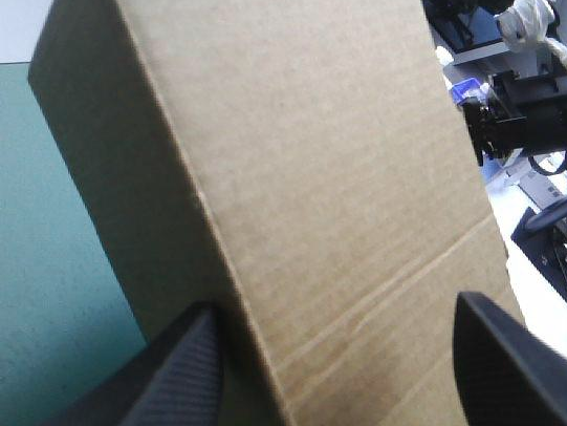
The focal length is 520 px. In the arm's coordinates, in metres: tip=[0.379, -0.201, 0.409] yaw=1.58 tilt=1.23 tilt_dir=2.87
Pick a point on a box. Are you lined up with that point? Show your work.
Box: pixel (259, 132)
Where the gripper would land if lowered vertically: (317, 349)
Error right in the picture: about -0.033 m
Error up in the picture: about 0.037 m
Picture right, in the arm's axes = (cos(yaw), sin(yaw)) = (cos(1.58), sin(1.58)) = (-0.009, 1.000)
Picture up, in the arm's axes = (-sin(yaw), cos(yaw)) = (-1.000, -0.009)
Move = error right * picture right + error up * picture up = -0.033 * (-0.009, 1.000) + 0.037 * (-1.000, -0.009) = (-0.037, -0.033) m
Target = tip + move = (0.379, -0.201) + (-0.037, -0.033) = (0.342, -0.234) m
Distance to move = sqrt((-0.037)^2 + (-0.033)^2) = 0.050 m
Lined up (within 0.02 m)? 0.050 >= 0.02, so no
